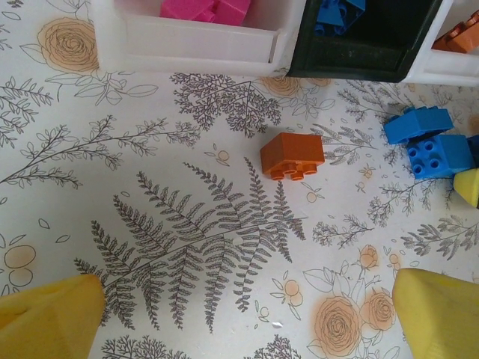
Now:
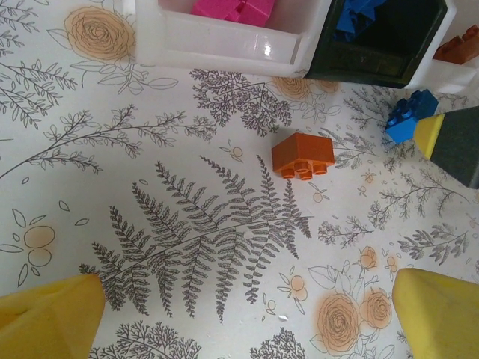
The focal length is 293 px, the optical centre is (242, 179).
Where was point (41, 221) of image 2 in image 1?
[21, 241]
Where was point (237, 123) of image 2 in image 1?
[222, 125]
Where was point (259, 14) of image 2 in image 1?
[235, 12]
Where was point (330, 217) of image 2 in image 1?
[325, 216]
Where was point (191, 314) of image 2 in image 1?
[180, 326]
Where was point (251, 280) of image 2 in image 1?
[242, 287]
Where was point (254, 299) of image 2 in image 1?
[246, 307]
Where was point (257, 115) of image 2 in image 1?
[243, 116]
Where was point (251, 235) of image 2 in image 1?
[241, 241]
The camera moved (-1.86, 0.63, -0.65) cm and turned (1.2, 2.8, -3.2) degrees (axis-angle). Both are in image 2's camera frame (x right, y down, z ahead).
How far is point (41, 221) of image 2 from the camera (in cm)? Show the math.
In image 1: (21, 241)
Lens distortion: small
Corrected for the turn = (21, 241) rotated by (-1.2, -2.8, 3.2) degrees = (-7, 237)
Disparity in x = -7 − 41 = -48 px
Pixels from centre = -7 − 242 = -249 px
Depth = (focal length × move right − pixels from centre × move ahead) ÷ disparity = (293 × (-1.86) − (-249) × (-0.65)) ÷ (-48) = (-544.98 − 161.85) ÷ (-48) = -706.83 ÷ (-48) = 14.7 cm
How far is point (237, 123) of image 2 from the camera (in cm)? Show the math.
In image 1: (222, 125)
Lens distortion: small
Corrected for the turn = (222, 125) rotated by (-1.2, -2.8, 3.2) degrees = (211, 130)
Disparity in x = 211 − 237 = -26 px
Pixels from centre = 211 − 242 = -31 px
Depth = (focal length × move right − pixels from centre × move ahead) ÷ disparity = (293 × (-1.86) − (-31) × (-0.65)) ÷ (-26) = (-544.98 − 20.15) ÷ (-26) = -565.13 ÷ (-26) = 21.7 cm
